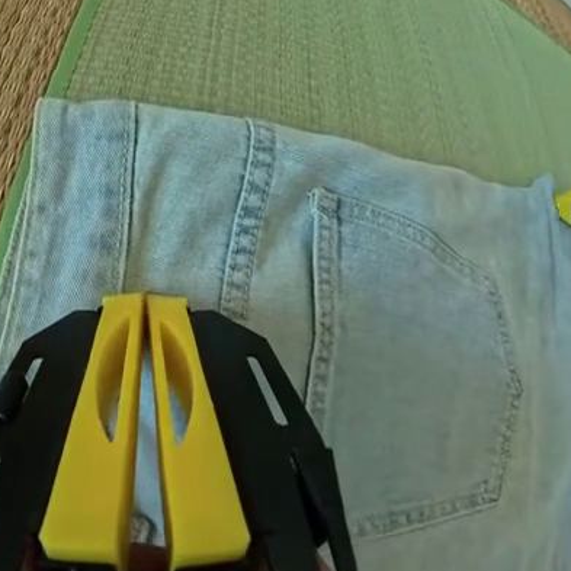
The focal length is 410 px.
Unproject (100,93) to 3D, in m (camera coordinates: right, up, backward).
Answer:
(-0.112, 0.130, -0.234)

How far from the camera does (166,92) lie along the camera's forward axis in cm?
25.4

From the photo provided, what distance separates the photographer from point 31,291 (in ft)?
0.567

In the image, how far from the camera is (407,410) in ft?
0.779

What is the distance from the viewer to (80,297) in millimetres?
178

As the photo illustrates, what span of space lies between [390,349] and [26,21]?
341 mm

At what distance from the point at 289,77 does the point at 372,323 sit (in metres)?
0.196

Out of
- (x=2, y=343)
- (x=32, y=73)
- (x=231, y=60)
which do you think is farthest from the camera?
(x=231, y=60)

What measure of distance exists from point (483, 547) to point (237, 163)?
0.292m

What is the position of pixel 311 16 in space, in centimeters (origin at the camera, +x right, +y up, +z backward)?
(3.9, 24.1, -33.7)

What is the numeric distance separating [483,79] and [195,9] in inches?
12.59

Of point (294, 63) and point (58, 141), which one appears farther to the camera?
point (294, 63)

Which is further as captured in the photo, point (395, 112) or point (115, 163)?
point (395, 112)

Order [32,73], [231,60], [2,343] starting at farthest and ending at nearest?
[231,60], [32,73], [2,343]

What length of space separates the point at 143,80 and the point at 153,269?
0.488 ft

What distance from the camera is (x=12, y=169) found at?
197 millimetres

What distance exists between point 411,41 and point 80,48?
0.320m

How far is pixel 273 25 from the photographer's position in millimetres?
315

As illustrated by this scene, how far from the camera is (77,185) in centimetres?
19.0

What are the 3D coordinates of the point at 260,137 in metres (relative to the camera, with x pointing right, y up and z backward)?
(-0.010, 0.081, -0.219)

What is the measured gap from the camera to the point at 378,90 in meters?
0.335

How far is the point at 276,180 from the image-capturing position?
21.8 cm

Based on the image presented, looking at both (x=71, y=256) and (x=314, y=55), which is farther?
(x=314, y=55)
